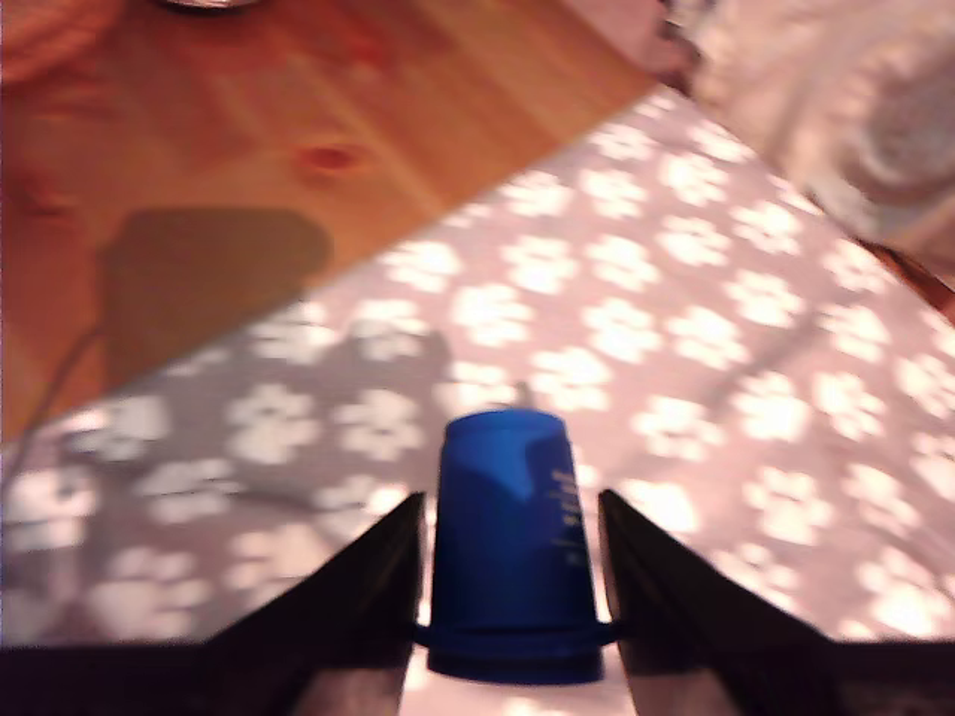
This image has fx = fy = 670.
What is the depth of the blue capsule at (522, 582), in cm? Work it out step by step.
Real span ≈ 4.3 cm
Edges: (508, 684), (546, 414)
Span in pixels = √((546 − 508)² + (684 − 414)²) = 273 px
Depth = focal length × real span ÷ span in pixels = 670 × 4.3 ÷ 273 = 10.6 cm
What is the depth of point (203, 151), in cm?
33.9
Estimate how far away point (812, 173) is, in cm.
51.8
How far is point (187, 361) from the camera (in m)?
0.280
